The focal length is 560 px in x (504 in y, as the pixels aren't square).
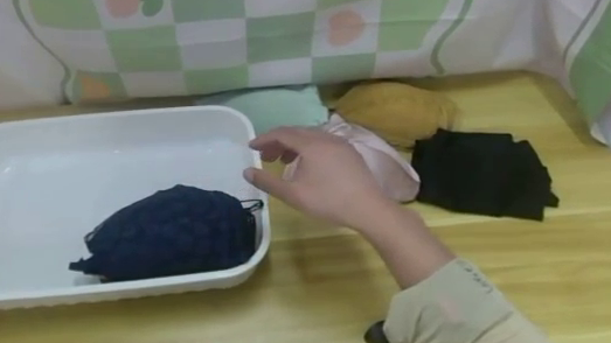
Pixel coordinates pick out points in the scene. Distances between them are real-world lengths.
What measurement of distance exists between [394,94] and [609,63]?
0.25 metres

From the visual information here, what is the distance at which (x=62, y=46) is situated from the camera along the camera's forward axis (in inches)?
25.72

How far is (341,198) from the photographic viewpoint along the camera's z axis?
1.576 feet

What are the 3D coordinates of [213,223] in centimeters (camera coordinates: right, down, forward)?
(-9.1, 5.6, 55.7)

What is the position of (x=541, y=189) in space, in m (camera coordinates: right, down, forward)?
(0.280, 0.020, 0.722)

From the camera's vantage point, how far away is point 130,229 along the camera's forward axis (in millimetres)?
549

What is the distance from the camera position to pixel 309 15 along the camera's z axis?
25.78 inches

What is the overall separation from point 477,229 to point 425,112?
0.17 meters

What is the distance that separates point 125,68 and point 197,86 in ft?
0.33

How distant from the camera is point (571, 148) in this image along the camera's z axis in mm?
768

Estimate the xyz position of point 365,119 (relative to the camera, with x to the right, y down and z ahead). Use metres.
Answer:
(0.078, -0.078, 0.749)

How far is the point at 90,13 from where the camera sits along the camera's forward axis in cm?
59.4

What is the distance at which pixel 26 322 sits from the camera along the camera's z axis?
0.59 m

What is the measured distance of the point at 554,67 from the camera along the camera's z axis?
0.83m

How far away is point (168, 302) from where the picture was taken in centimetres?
62.1
